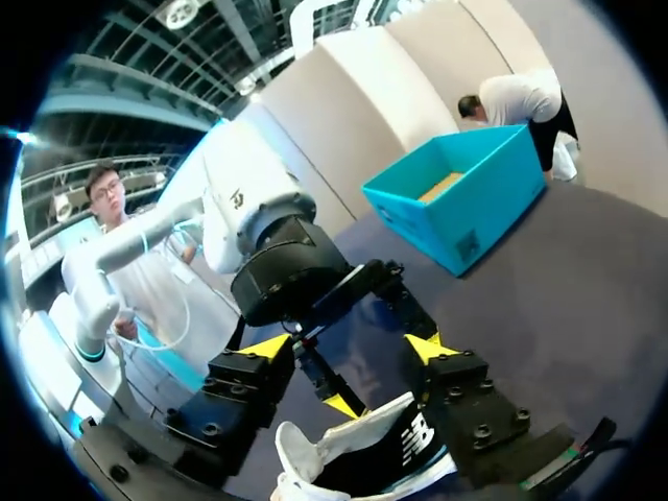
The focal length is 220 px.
distance from camera to the spot at pixel column 270, row 218 - 7 in
distant one of the spot at pixel column 280, row 260, the spot at pixel column 406, row 93 - the spot at pixel column 406, row 93
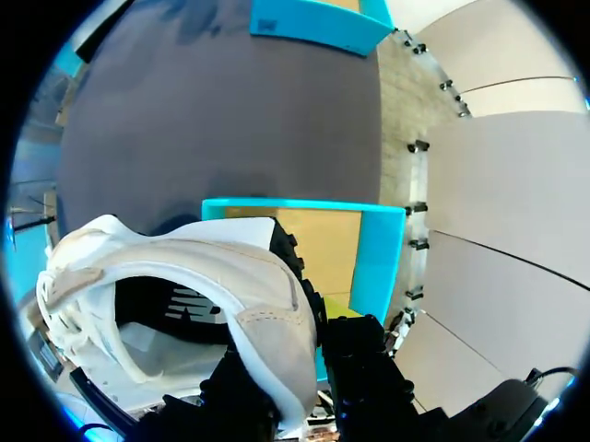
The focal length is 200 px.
distance from camera to the spot at pixel column 359, row 129 - 15 in
distant one of the spot at pixel column 387, row 78, the open blue box located at column 378, row 262 - the spot at pixel column 387, row 78
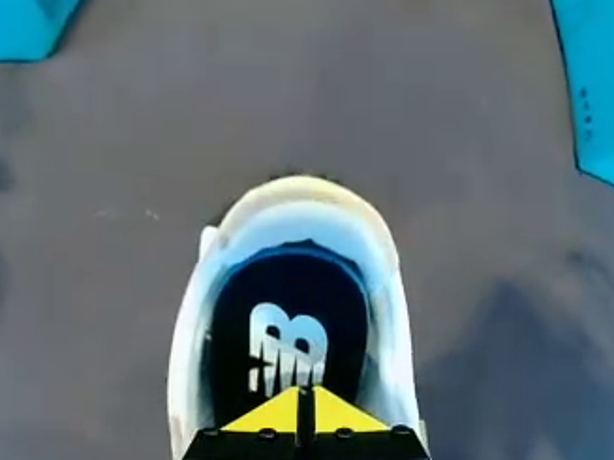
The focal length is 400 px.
distance from camera to the dark insole located at column 286, row 335 - 5 in
distant one of the spot at pixel column 109, row 198, the spot at pixel column 314, row 21 - the spot at pixel column 314, row 21
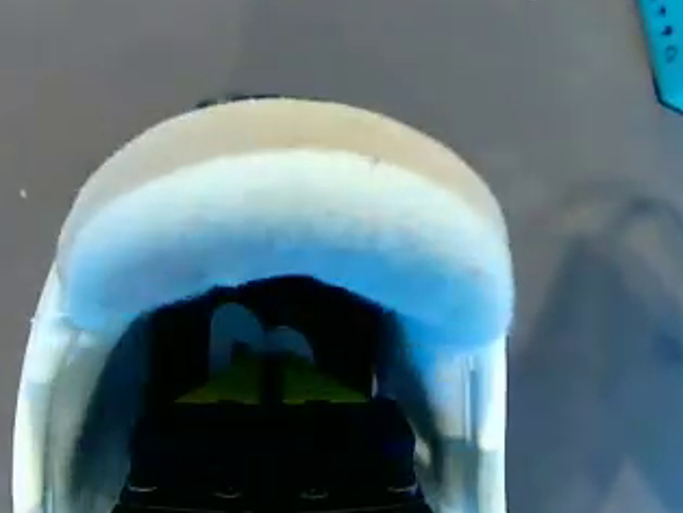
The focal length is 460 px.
distance from camera to the spot at pixel column 159, row 61 - 5 in
distant one of the spot at pixel column 518, row 129, the spot at pixel column 638, row 59 - the spot at pixel column 638, row 59
